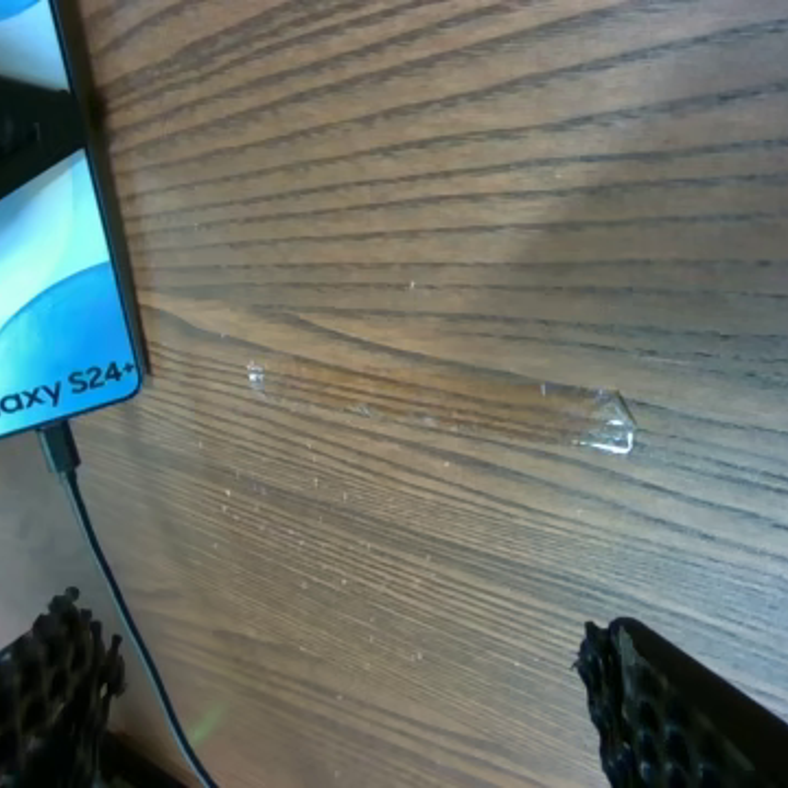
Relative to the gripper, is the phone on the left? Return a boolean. true
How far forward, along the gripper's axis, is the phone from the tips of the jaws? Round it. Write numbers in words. sixteen centimetres
